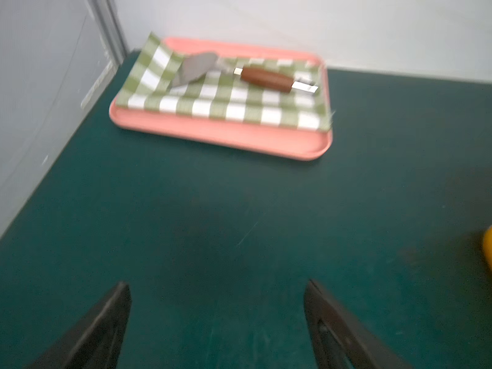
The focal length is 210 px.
Suppose the trowel at pixel [266, 78] stays put and the gripper edges left from the camera's view. Does the gap between them shrink?
(A) no
(B) yes
=> (A)
Should someone push the trowel at pixel [266, 78] leftward, as the camera sees it, to bring it within the gripper's reach?
(A) yes
(B) no
=> (A)
